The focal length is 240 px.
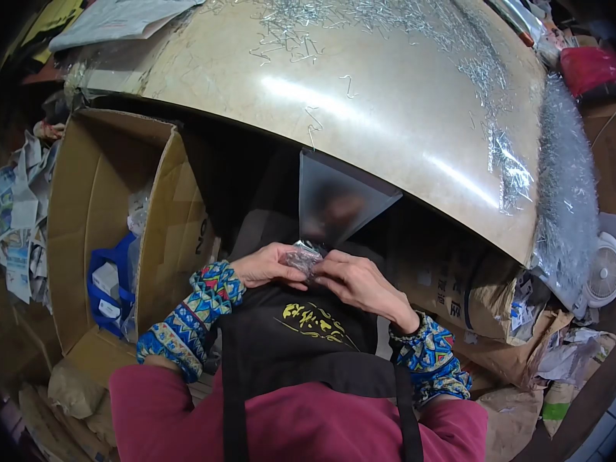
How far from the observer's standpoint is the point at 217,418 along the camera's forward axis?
0.151 meters

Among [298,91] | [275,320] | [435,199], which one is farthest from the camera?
[275,320]

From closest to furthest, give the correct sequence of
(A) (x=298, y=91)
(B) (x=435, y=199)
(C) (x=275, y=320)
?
(A) (x=298, y=91) → (B) (x=435, y=199) → (C) (x=275, y=320)

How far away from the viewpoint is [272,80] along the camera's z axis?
0.259 m

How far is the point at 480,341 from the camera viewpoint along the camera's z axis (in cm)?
67.6

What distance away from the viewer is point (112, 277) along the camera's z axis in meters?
0.488

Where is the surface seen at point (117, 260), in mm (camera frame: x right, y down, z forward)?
(-479, 70, 447)

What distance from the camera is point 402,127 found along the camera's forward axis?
28.3cm

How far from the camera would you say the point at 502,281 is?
471 mm

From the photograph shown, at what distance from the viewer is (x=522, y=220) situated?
0.327 meters

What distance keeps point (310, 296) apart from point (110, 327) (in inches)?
24.60

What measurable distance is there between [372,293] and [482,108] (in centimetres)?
37.0

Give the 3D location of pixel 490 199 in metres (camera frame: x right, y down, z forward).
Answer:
(0.308, -0.057, 0.311)

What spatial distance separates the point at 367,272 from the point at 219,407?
0.819 ft

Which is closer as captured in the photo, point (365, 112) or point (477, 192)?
point (365, 112)

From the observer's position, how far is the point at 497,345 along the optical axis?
23.54 inches

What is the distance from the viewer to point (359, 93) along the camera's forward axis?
0.888ft

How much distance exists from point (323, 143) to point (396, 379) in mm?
318

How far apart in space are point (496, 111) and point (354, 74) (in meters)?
0.285

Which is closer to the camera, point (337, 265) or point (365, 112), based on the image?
point (365, 112)

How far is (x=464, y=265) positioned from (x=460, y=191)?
1.399 ft

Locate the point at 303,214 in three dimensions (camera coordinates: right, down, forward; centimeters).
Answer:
(-0.6, -2.5, 36.7)
